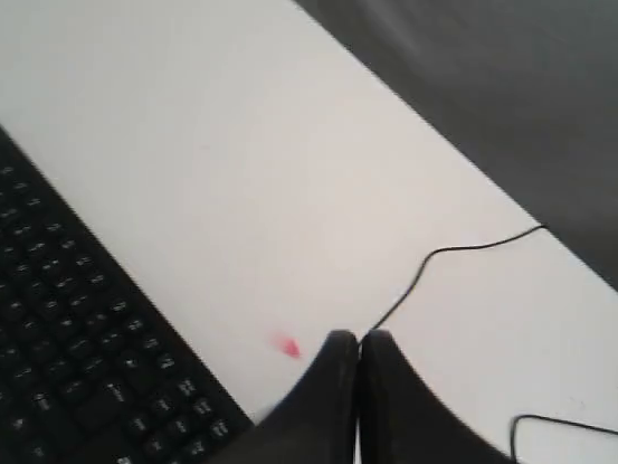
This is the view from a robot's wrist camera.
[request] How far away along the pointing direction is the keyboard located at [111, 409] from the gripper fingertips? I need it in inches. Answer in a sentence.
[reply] To be level with the keyboard located at [111, 409], the gripper must still advance 8.6 in.
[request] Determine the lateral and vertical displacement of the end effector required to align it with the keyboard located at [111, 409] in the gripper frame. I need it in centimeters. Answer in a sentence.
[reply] Move the gripper 16.5 cm to the left and 16.7 cm down.
